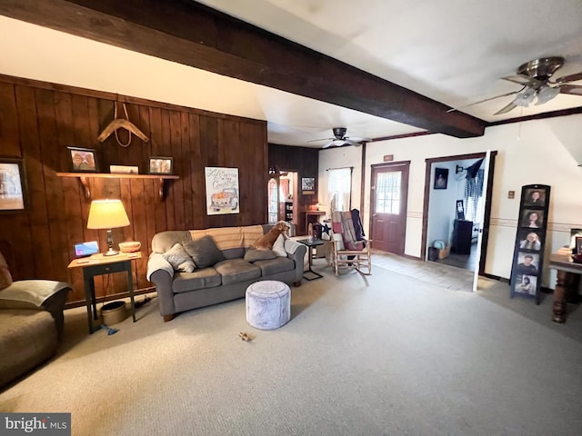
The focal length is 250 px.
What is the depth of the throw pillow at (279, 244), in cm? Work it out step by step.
Edges: (280, 234), (284, 257)
Physical size: about 35.2 cm
Size in pixels = sqrt((284 - 280)^2 + (257 - 234)^2) = 23 px
Distance from the camera = focal length * physical size / size in pixels = 250 * 35.2 / 23 = 382.6 cm
